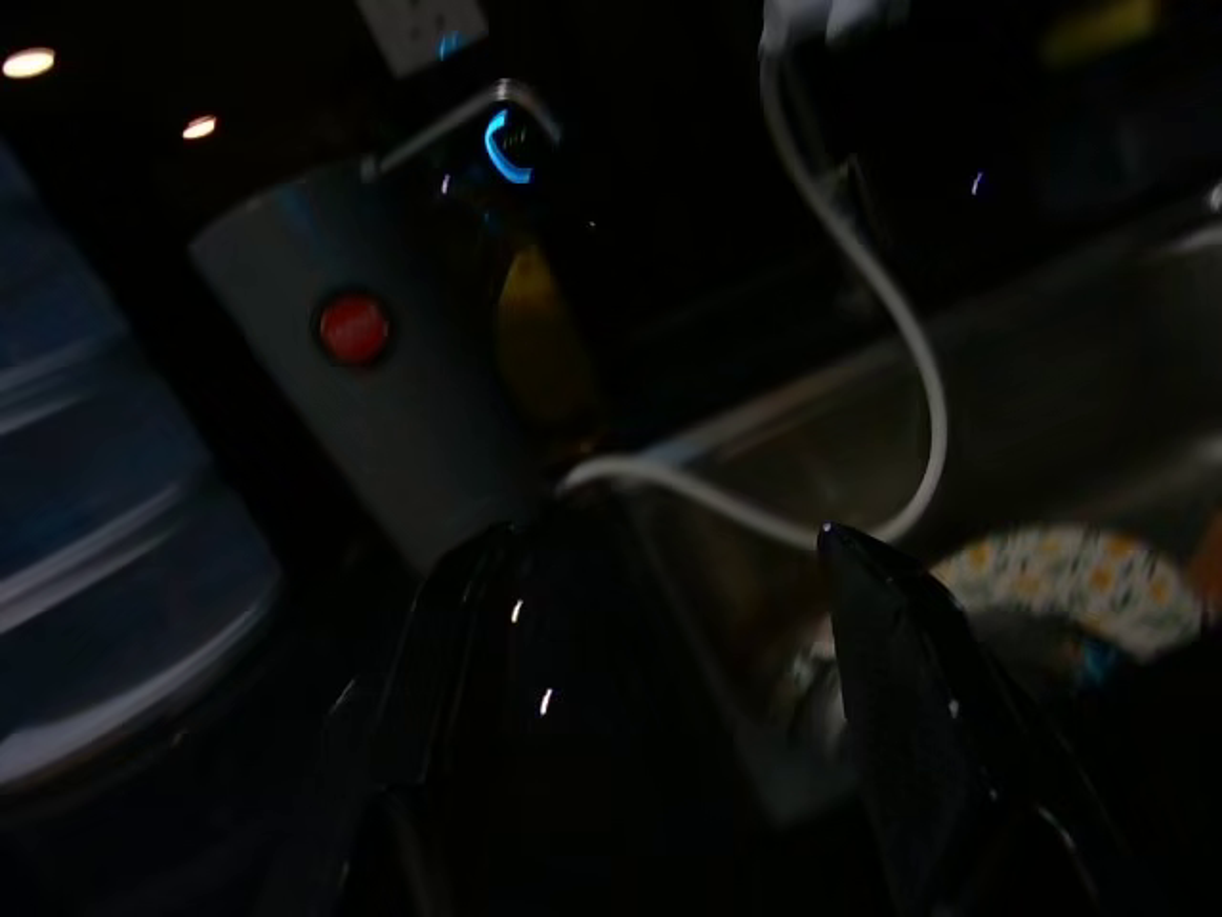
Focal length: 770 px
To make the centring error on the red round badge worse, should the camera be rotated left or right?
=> Right
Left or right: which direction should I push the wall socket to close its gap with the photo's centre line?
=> Right
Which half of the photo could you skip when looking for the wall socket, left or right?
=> Right
